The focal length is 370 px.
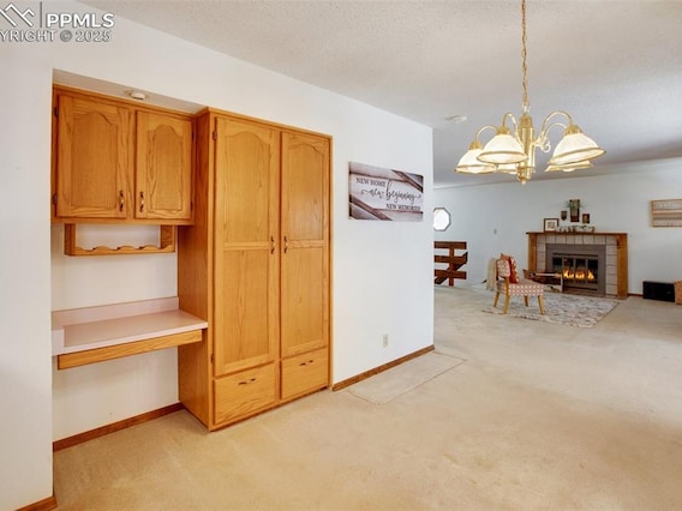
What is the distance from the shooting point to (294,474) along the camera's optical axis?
2.03 meters

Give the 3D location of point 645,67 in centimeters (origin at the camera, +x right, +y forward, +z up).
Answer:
(215, 259, 133)

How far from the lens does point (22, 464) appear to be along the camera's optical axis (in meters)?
1.77

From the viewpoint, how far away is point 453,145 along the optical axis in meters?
5.04

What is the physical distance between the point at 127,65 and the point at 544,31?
237cm

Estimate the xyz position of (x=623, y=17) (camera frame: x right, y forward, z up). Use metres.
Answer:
(1.52, 1.97, 1.28)

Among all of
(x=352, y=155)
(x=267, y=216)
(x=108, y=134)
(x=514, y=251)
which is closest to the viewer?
(x=108, y=134)

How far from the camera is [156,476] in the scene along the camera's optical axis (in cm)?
202

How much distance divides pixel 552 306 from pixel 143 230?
637cm

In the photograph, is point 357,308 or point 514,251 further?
point 514,251

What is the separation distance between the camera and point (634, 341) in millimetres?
4410

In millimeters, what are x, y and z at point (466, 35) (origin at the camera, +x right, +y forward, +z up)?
(738, 2173, 1293)

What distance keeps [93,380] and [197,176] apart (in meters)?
1.46

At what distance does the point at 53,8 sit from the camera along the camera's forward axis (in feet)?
6.17

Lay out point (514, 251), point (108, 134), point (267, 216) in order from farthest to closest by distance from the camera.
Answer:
point (514, 251) > point (267, 216) > point (108, 134)

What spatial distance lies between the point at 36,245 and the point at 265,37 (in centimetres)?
166

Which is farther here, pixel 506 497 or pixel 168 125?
pixel 168 125

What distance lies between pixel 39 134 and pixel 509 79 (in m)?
3.00

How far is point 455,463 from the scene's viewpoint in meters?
2.11

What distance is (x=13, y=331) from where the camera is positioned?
1.76 m

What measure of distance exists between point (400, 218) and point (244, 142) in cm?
172

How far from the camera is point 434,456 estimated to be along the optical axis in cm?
217

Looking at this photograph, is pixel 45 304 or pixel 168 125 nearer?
pixel 45 304
